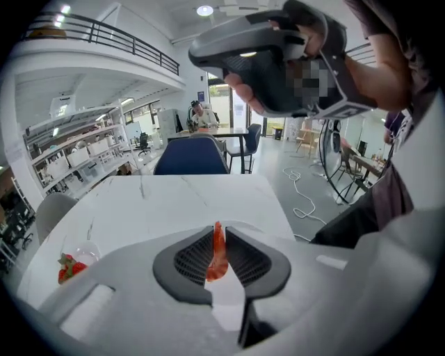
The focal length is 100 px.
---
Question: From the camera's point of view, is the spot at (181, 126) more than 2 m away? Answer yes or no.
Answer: Yes

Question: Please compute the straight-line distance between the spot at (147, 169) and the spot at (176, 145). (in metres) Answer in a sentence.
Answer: They're about 2.25 m apart.

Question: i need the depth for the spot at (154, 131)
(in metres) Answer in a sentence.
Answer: It's roughly 4.82 m from the lens.

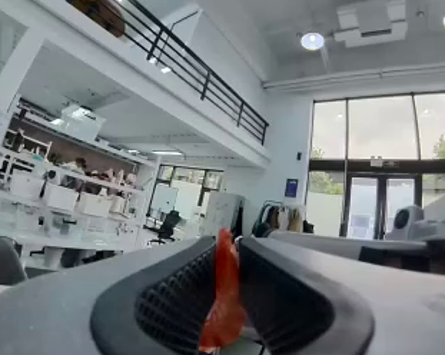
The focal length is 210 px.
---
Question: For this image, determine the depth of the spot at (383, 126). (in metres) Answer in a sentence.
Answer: The depth is 4.36 m.

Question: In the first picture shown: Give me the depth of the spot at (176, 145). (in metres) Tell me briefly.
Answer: About 0.61 m from the camera.

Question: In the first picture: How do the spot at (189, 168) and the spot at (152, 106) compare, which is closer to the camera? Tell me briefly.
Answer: The spot at (189, 168).

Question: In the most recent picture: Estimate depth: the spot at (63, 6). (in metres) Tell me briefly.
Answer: About 1.58 m.

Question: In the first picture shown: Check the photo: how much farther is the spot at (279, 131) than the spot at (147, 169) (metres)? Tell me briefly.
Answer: Roughly 1.82 m farther from the camera.

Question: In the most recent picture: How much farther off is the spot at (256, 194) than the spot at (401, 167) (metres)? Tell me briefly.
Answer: By about 1.69 m.

